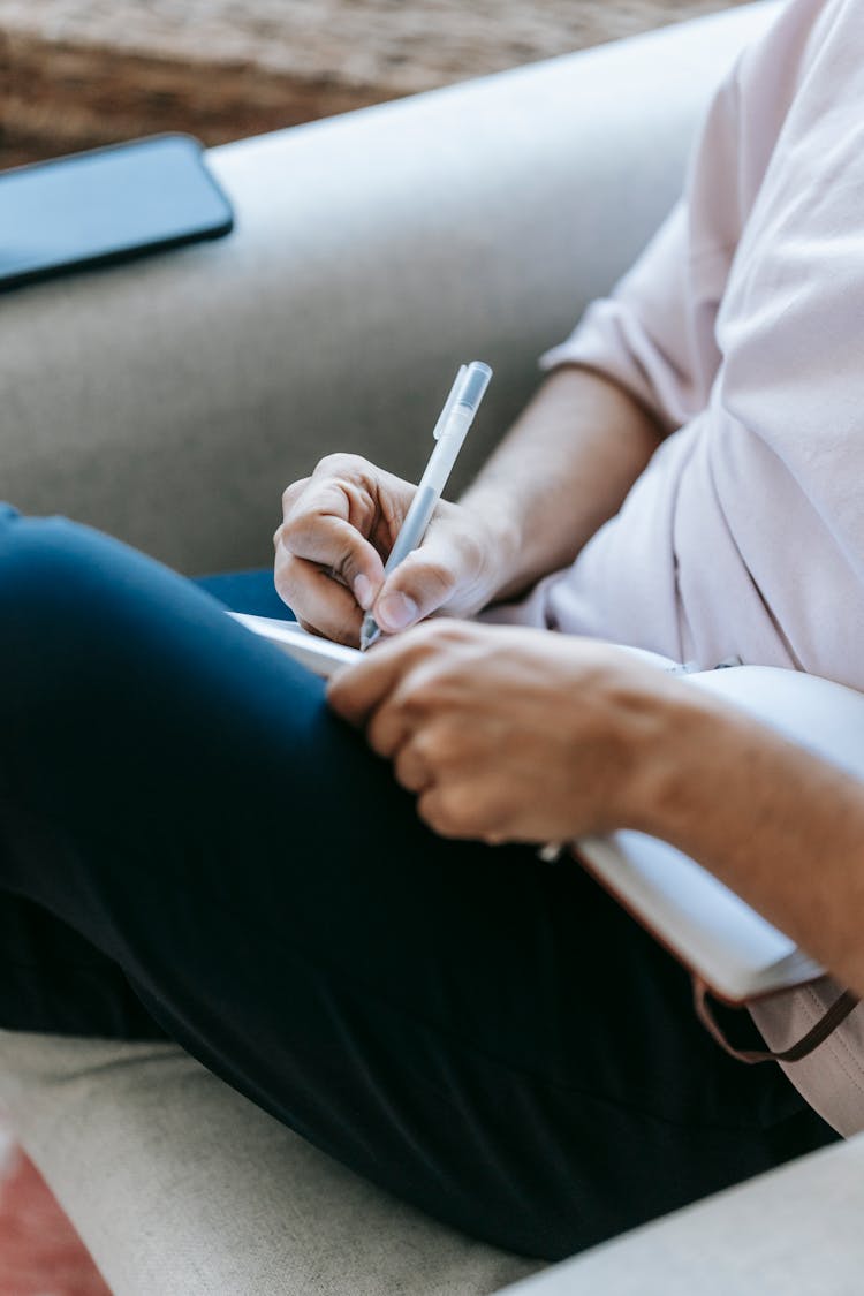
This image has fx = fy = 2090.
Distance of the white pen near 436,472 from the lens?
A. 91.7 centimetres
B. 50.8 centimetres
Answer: A
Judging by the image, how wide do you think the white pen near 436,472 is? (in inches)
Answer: 0.3 inches
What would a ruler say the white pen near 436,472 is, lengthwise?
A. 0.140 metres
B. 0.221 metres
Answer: A
